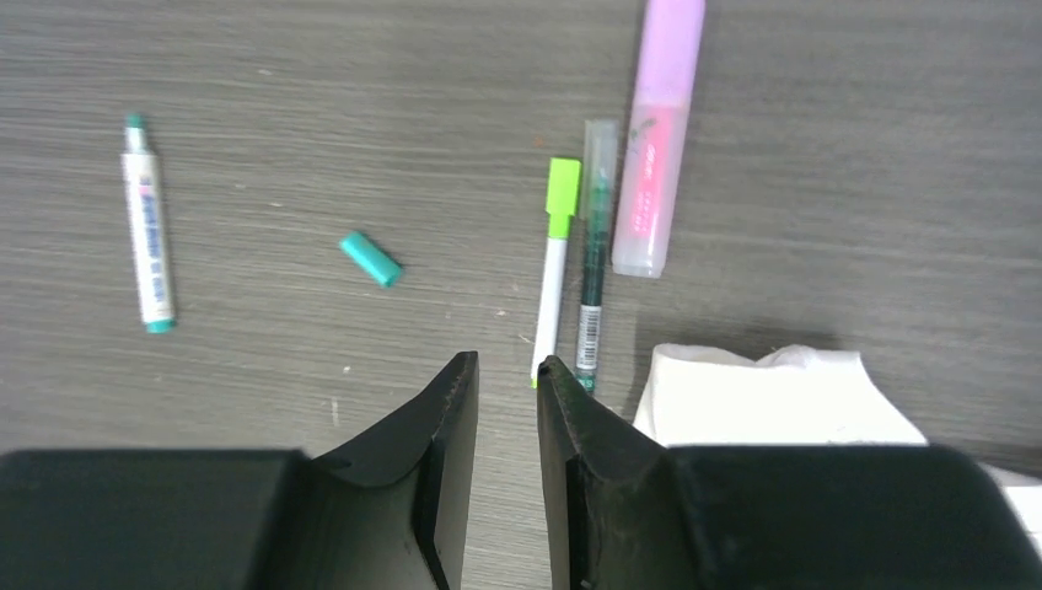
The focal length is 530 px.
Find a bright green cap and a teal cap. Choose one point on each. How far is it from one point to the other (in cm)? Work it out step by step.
Bright green cap: at (563, 188), depth ~ 23.3 cm
Teal cap: at (370, 259), depth ~ 25.3 cm
Difference across the image ~ 9.5 cm
Depth difference = 25.3 - 23.3 = 2.0 cm
Straight-line distance = sqrt(difference across the image**2 + depth difference**2) = sqrt(9.5**2 + 2.0**2) = 9.7 cm
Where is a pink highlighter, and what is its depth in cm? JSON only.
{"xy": [658, 148], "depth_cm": 22.0}
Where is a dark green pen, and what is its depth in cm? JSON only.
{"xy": [592, 264], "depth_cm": 23.9}
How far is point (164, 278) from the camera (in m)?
0.277
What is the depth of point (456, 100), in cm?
24.5
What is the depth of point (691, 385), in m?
0.215
